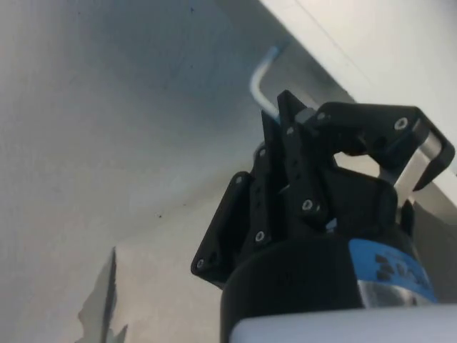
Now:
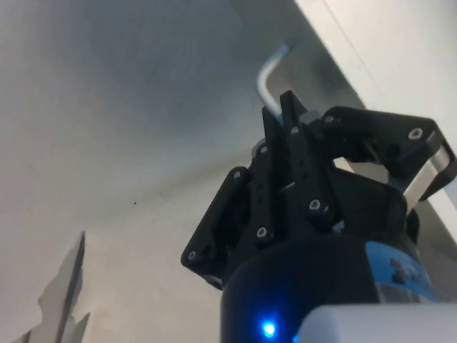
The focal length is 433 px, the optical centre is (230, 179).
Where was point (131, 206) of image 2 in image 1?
[156, 220]
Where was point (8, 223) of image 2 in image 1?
[42, 245]
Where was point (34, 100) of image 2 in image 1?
[52, 128]
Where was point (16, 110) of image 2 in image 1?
[37, 139]
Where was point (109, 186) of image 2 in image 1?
[133, 203]
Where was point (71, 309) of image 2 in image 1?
[109, 322]
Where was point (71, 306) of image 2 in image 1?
[110, 320]
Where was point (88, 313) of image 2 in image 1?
[126, 325]
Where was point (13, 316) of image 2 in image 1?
[56, 331]
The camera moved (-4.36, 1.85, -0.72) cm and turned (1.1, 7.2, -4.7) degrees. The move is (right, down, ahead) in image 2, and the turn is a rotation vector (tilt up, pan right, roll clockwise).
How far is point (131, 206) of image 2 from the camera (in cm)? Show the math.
In image 1: (156, 220)
Lens distortion: small
Without the rotation = (156, 220) rotated by (-1.1, -7.2, 4.7) degrees = (95, 221)
Shift in x = 95 − 131 = -36 px
Pixels from centre = 95 − 230 = -135 px
Depth = (focal length × move right − pixels from centre × move ahead) / shift = (433 × (-4.36) − (-135) × (-0.72)) / (-36) = (-1887.88 − 97.2) / (-36) = -1985.08 / (-36) = 55.1 cm
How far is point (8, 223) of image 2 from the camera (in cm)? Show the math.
In image 1: (42, 245)
Lens distortion: small
Without the rotation = (42, 245) rotated by (-1.1, -7.2, 4.7) degrees = (-33, 239)
Shift in x = -33 − 8 = -41 px
Pixels from centre = -33 − 230 = -263 px
Depth = (focal length × move right − pixels from centre × move ahead) / shift = (433 × (-4.36) − (-263) × (-0.72)) / (-41) = (-1887.88 − 189.36) / (-41) = -2077.24 / (-41) = 50.7 cm
